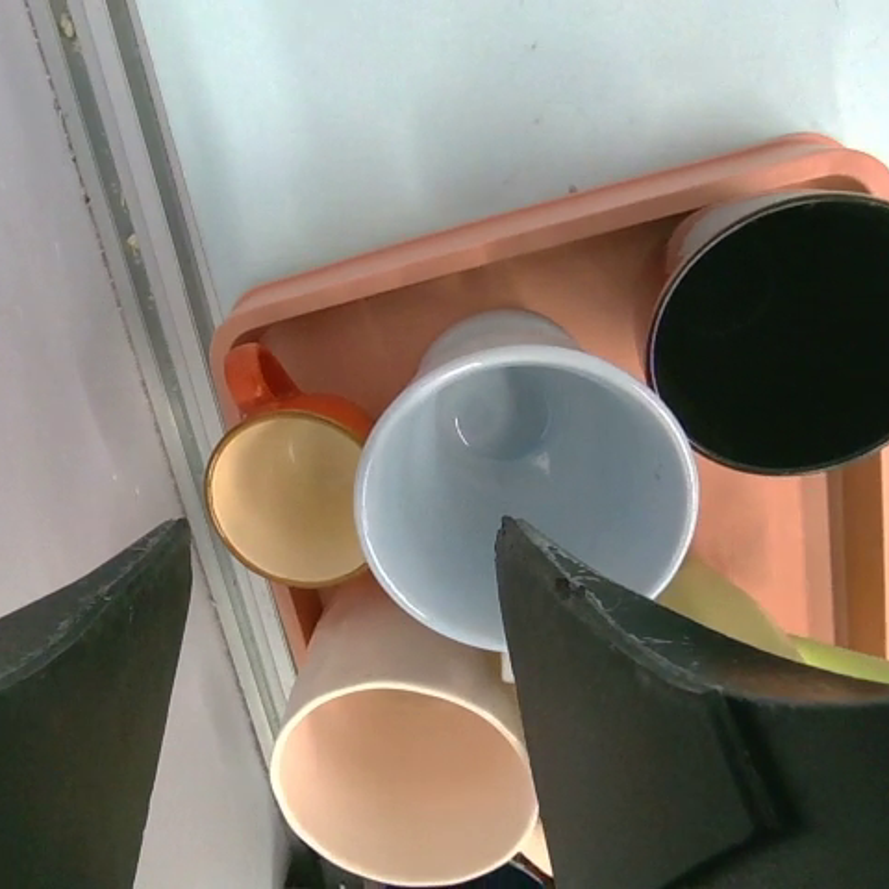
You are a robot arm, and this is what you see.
### From what you can see on screen, is the black cup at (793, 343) up or down from the orange tray at (813, 545)?
up

### Does forward motion of 10 cm put the gripper's fingertips on the near side of the point level with the orange tray at (813, 545)? True or false?
false

### Hey, is the black cup off to the left of your fingertips? True or false?
false

### How should the gripper move laterally to line up with the orange tray at (813, 545): to the right or to the left?
right

### Would moving the gripper ahead by 4 cm leave its fingertips short of the black cup? True or false?
true

